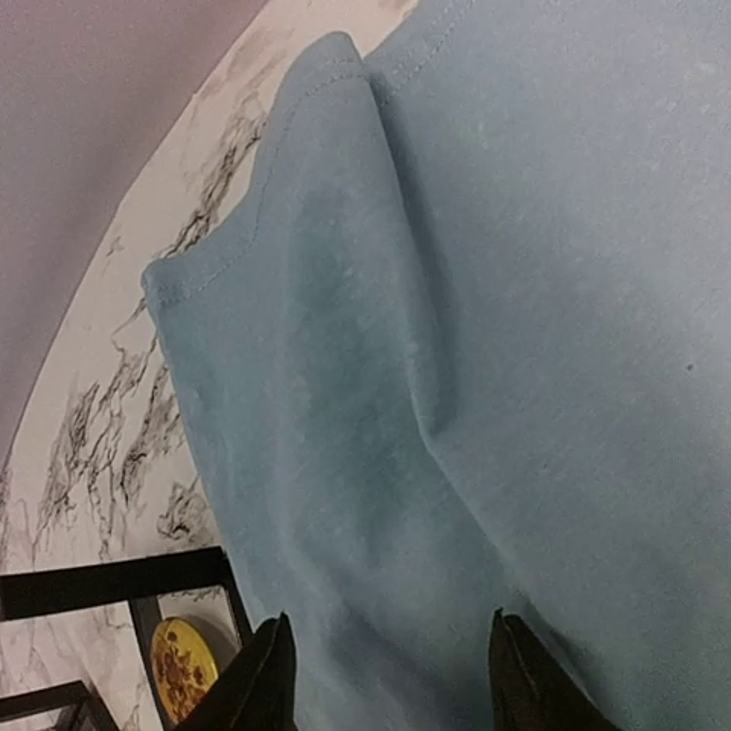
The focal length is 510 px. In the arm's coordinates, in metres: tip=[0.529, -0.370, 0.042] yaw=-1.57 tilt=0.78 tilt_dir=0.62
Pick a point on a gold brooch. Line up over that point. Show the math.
Gold brooch: pixel (178, 667)
Spot straight below the gripper: (437, 616)
Gap right in the picture ≈ -0.089 m
Gap up in the picture ≈ -0.033 m
Picture right, in the arm's axes = (cos(yaw), sin(yaw)) = (cos(-1.57), sin(-1.57)) = (0.001, -1.000)
Picture up, in the arm's axes = (-sin(yaw), cos(yaw)) = (1.000, 0.001)
Move = gap right · picture right + gap up · picture up = -0.089 · (0.001, -1.000) + (-0.033) · (1.000, 0.001) = (-0.033, 0.089) m
Target = tip + move = (0.529, -0.370) + (-0.033, 0.089) = (0.496, -0.281) m
Length of the move = √((-0.033)² + 0.089²) = 0.095 m
Lined up before the move (within 0.02 m)? 0.095 ≥ 0.02, so no
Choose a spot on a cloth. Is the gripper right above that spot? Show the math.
Cloth: pixel (529, 335)
Spot straight below the gripper: (437, 616)
Gap right in the picture ≈ 0.023 m
Gap up in the picture ≈ 0.064 m
Picture right, in the arm's axes = (cos(yaw), sin(yaw)) = (cos(-1.57), sin(-1.57)) = (0.001, -1.000)
Picture up, in the arm's axes = (-sin(yaw), cos(yaw)) = (1.000, 0.001)
Move = gap right · picture right + gap up · picture up = 0.023 · (0.001, -1.000) + 0.064 · (1.000, 0.001) = (0.064, -0.023) m
Target = tip + move = (0.529, -0.370) + (0.064, -0.023) = (0.593, -0.393) m
Length of the move = √(0.064² + (-0.023)²) = 0.068 m
Lined up (within 0.02 m)? 0.068 ≥ 0.02, so no
